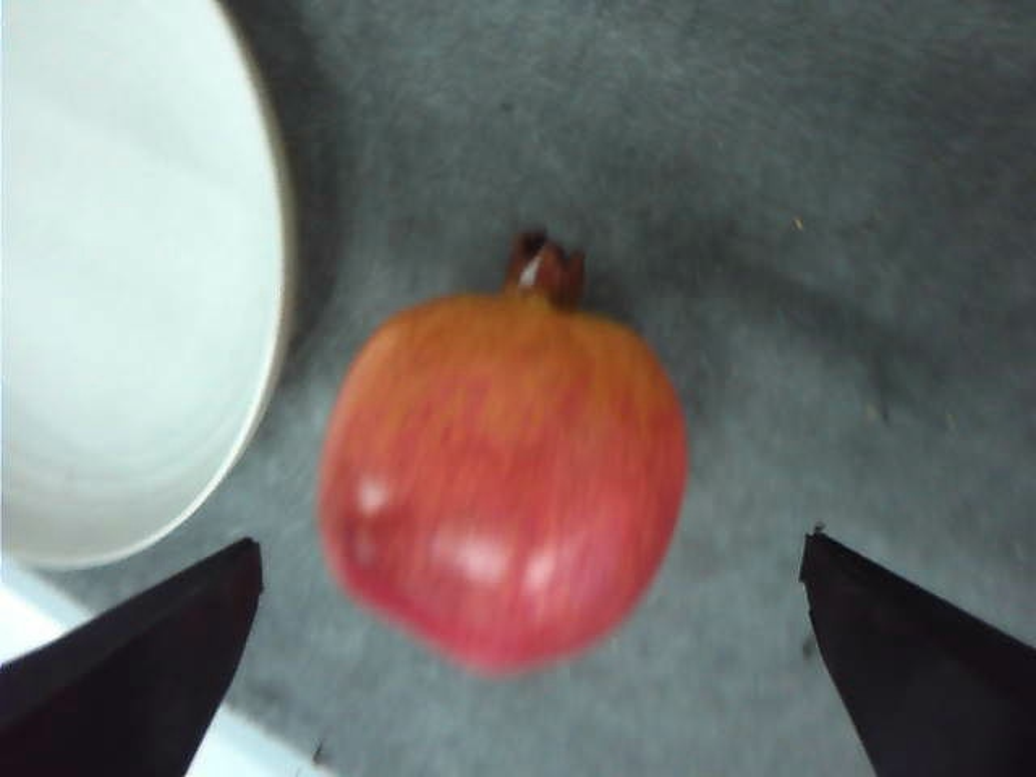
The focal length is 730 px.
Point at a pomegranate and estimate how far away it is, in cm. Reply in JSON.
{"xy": [505, 462], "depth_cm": 12.5}
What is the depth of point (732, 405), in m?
0.179
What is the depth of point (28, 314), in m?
0.235
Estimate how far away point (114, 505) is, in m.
0.232
